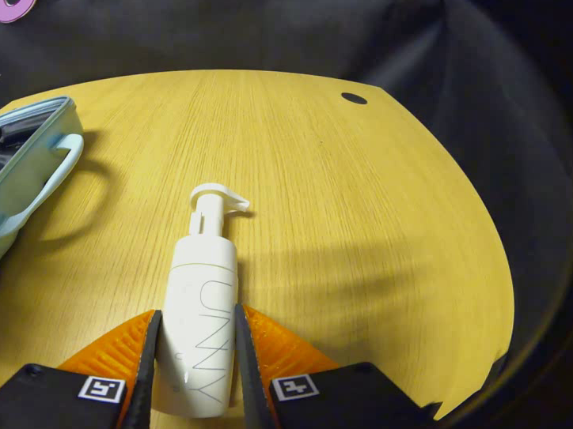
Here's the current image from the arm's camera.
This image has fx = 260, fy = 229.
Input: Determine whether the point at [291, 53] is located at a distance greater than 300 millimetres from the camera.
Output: Yes.
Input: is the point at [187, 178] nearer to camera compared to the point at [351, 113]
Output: Yes.
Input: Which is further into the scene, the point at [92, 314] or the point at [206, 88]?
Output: The point at [206, 88].
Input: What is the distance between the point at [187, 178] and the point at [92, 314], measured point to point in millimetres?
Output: 185 millimetres.
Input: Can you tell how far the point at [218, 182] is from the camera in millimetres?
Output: 257 millimetres.
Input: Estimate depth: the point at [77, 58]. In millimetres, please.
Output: 359 millimetres.
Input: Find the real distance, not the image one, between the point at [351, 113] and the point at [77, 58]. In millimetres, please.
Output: 683 millimetres.
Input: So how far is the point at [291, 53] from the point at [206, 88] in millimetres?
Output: 271 millimetres.
